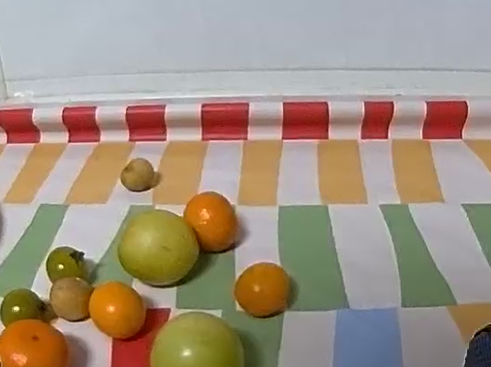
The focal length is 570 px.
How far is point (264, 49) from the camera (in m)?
0.517
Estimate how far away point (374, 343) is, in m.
0.308
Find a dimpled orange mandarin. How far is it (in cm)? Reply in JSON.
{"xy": [32, 355], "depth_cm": 27.2}
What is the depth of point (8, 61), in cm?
53.5
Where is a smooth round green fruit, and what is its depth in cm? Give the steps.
Pixel: (197, 357)
Endpoints: (149, 360), (246, 360)
Size in pixels = 246 - 149 = 97 px
Actual size ≈ 4.9 cm
Depth = focal length * actual size / size in pixels = 570 * 4.9 / 97 = 28.8 cm
